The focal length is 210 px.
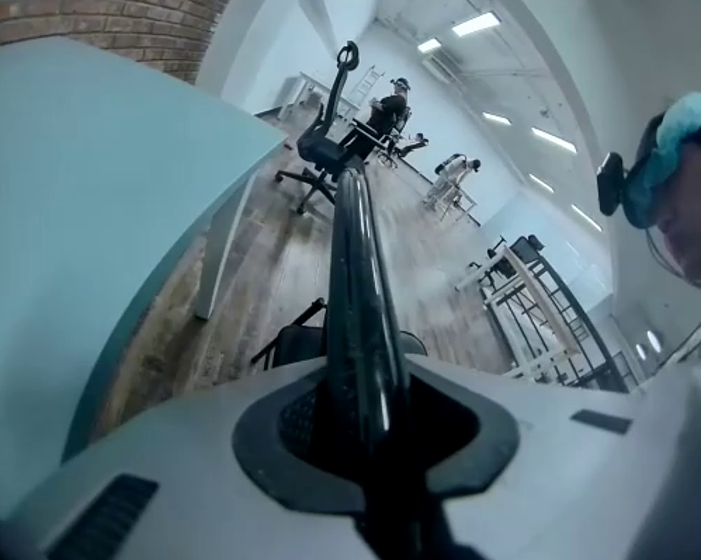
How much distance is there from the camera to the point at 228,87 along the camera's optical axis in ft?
3.006

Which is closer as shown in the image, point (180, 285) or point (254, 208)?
point (180, 285)

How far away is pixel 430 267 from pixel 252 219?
2001mm

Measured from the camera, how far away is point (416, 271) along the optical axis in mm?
2182

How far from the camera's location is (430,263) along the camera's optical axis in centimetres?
252.1

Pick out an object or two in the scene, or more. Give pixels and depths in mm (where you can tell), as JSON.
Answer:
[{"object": "thin black frame tube", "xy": [360, 284]}, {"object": "office chair", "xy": [329, 150], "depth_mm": 1413}]

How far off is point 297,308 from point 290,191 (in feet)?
3.518

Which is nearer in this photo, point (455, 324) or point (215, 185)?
point (215, 185)

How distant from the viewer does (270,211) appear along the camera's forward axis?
4.519 ft

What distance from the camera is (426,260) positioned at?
8.177 ft

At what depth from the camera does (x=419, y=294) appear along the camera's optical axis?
1946mm

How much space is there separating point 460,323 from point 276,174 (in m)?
2.269

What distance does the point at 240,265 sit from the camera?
3.363 feet

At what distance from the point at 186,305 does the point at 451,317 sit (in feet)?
6.979

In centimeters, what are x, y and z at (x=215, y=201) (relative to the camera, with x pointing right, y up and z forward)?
(-13.9, 7.6, 19.0)

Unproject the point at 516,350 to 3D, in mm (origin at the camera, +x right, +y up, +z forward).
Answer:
(2161, -1003, 2311)

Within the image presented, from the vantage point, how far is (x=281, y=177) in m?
1.608
